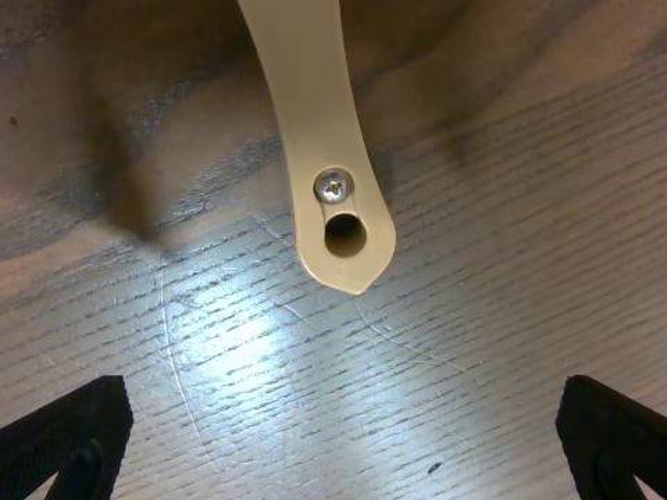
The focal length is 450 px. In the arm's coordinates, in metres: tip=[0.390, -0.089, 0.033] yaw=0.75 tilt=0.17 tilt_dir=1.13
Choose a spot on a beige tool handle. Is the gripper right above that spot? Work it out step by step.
Beige tool handle: at (346, 238)
Going straight down, the gripper lands at: (317, 312)
Offset right in the image ≈ 0.007 m
Offset up in the image ≈ 0.028 m
Image right, in the arm's axes = (cos(yaw), sin(yaw)) = (cos(0.75), sin(0.75)) = (0.732, 0.682)
Image up, in the arm's axes = (-sin(yaw), cos(yaw)) = (-0.682, 0.732)
Move = offset right * image right + offset up * image up = 0.007 * (0.732, 0.682) + 0.028 * (-0.682, 0.732) = (-0.014, 0.025) m
New position = tip + move = (0.390, -0.089) + (-0.014, 0.025) = (0.376, -0.064) m
Distance to move = sqrt((-0.014)^2 + 0.025^2) = 0.029 m
Lined up (within 0.02 m)? 0.029 >= 0.02, so no
